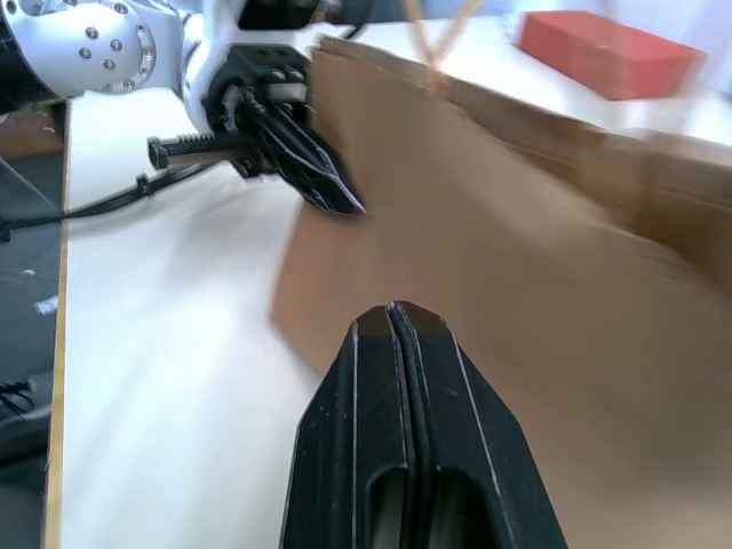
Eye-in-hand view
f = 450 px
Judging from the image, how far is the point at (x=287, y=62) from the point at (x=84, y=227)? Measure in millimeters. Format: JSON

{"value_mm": 179}

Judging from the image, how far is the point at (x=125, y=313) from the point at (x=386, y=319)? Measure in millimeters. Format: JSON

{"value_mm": 216}

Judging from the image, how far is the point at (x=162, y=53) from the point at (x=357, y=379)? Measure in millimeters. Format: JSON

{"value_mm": 273}

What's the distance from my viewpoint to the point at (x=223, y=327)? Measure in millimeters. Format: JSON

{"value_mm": 243}

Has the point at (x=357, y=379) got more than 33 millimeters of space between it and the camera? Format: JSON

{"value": true}

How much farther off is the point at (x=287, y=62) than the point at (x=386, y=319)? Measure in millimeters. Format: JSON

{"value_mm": 139}

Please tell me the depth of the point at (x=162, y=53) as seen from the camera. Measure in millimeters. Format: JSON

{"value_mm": 265}

